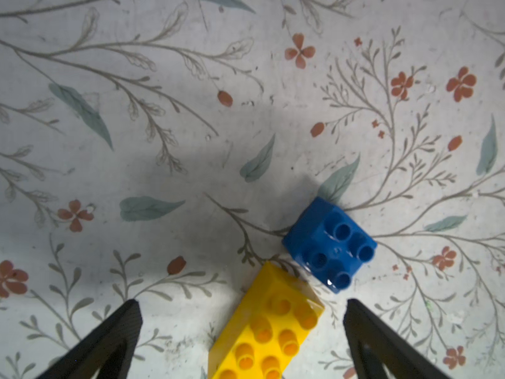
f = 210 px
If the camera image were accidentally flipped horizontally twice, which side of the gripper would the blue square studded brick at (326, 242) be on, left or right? right
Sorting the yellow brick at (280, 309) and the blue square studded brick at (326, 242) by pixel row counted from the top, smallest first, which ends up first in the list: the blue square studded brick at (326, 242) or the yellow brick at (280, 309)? the blue square studded brick
